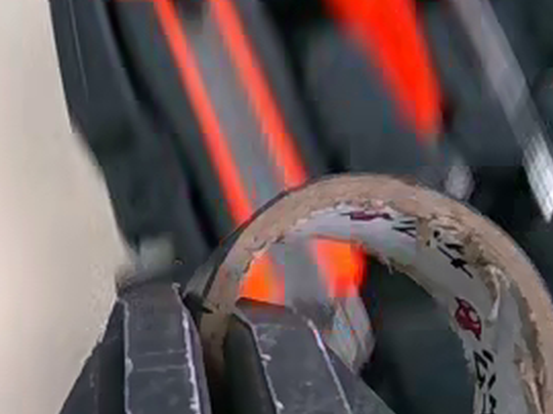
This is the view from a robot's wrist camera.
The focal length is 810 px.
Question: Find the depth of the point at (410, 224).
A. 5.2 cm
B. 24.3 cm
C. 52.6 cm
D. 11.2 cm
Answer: D

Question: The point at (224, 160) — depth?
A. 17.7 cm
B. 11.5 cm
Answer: A

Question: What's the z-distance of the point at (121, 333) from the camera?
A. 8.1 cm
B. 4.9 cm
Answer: A

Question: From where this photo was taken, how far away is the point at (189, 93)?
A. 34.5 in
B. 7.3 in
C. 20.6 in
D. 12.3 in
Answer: B

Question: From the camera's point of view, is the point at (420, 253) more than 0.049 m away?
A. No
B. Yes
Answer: B

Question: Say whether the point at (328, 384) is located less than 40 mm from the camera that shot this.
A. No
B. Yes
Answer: A

